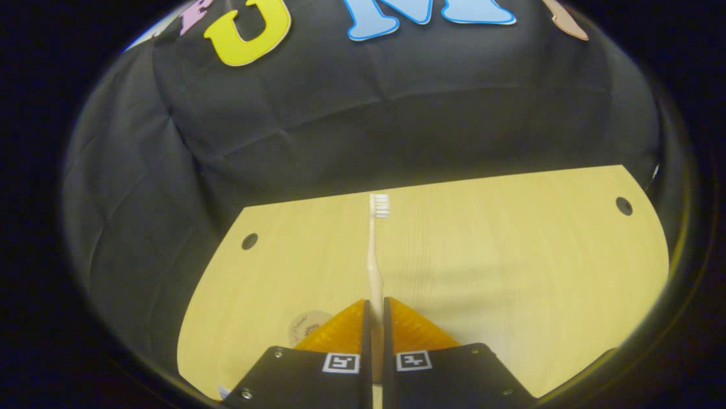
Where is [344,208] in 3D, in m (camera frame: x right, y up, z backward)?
(-0.041, -0.011, -0.457)

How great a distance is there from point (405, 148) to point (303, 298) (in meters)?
0.44

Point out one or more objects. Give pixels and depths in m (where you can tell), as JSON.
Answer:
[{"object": "coaster", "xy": [304, 326], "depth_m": 0.262}, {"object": "toothbrush", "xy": [373, 251]}]

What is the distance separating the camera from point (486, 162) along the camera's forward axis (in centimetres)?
45.1

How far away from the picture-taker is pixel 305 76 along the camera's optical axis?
1.363 feet

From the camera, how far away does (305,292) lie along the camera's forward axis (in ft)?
1.03

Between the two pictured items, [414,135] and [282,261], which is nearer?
[282,261]

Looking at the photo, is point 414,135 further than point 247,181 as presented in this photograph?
No

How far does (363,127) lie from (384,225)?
28.2cm

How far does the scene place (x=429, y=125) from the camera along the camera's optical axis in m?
0.44

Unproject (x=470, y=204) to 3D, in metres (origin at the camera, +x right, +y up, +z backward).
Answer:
(0.199, -0.001, -0.354)

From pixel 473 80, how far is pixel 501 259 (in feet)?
1.31

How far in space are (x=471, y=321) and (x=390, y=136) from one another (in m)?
0.46

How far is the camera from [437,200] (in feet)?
1.30

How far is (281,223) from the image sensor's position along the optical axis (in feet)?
1.60

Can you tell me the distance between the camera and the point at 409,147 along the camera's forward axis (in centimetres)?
49.4

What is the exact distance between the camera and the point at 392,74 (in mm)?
371

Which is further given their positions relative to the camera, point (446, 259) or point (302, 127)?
point (302, 127)
